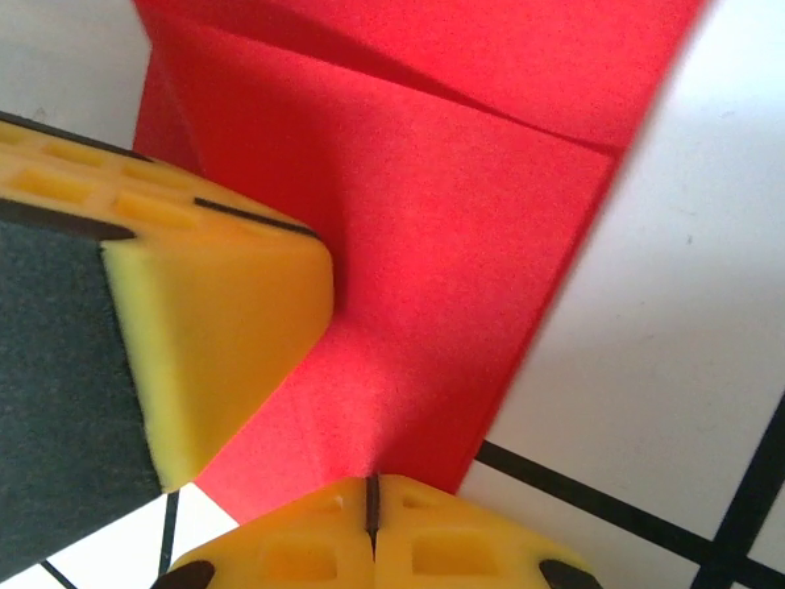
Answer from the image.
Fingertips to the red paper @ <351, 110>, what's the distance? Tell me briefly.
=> I'd put it at 6.9 cm.
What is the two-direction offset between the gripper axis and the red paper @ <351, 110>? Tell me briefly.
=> The gripper should go 0.4 cm left and 6.4 cm up.
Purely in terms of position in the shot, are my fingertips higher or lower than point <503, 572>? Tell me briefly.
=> The fingertips are higher in the shot.
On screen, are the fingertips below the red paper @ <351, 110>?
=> Yes.
